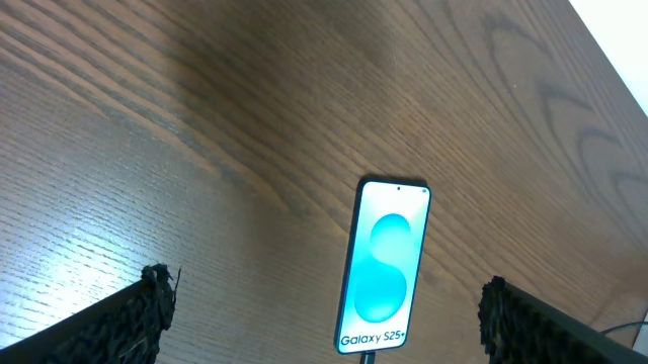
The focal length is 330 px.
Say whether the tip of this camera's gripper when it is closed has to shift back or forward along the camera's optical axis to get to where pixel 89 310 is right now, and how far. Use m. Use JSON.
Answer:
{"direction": "back", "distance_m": 0.023}

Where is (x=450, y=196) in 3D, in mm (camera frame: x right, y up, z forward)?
(124, -14, 329)

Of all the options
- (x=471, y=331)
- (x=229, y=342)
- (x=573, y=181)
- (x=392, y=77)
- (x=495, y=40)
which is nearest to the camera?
(x=229, y=342)

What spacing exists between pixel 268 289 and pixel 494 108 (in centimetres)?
28.5

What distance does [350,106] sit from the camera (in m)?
0.27

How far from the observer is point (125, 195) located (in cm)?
21.1

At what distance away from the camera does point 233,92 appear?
23.1 cm

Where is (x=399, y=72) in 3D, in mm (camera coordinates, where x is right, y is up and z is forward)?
(64, 96, 286)

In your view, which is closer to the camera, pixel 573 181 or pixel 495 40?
pixel 495 40

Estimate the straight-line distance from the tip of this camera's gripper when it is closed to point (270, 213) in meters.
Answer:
0.16

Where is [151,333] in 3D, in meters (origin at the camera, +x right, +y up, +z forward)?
(-0.049, -0.042, 0.091)

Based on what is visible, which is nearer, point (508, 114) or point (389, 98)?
point (389, 98)

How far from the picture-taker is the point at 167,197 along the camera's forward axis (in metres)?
0.22

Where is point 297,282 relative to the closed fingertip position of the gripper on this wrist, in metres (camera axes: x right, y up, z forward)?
(-0.023, -0.049, 0.175)

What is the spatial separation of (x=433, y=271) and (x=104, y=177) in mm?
294

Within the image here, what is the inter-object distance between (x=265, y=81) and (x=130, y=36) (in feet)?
0.29

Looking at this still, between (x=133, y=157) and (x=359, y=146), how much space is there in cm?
16.8

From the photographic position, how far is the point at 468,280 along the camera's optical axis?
0.35 meters

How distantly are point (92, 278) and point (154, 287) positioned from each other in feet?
0.52

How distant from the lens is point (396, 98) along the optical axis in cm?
28.8

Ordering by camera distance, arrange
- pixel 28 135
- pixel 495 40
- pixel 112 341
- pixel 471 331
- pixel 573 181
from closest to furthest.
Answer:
pixel 112 341
pixel 28 135
pixel 495 40
pixel 471 331
pixel 573 181

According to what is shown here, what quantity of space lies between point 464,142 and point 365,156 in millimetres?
116

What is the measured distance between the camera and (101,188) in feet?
0.67

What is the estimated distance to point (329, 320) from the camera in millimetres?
288

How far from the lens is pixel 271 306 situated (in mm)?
263

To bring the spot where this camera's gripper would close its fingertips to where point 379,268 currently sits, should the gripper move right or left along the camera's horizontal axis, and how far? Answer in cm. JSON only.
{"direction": "right", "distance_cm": 4.8}

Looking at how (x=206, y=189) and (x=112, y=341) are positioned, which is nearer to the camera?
(x=112, y=341)
